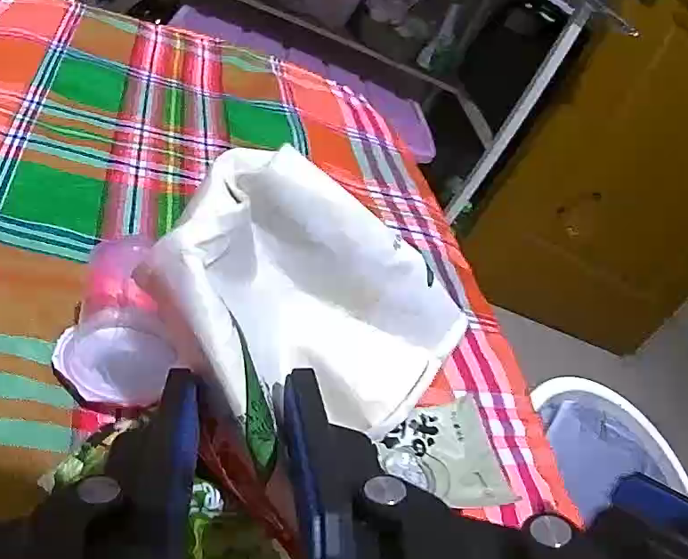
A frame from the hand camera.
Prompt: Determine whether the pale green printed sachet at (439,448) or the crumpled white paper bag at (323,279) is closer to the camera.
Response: crumpled white paper bag

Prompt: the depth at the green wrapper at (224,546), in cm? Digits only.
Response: 11.0

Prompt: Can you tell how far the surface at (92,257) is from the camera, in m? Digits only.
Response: 0.198

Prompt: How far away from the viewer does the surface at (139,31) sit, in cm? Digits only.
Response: 34.1

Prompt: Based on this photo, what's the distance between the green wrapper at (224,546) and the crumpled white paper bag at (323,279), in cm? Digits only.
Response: 6.7

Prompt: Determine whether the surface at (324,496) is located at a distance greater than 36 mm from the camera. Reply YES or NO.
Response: YES

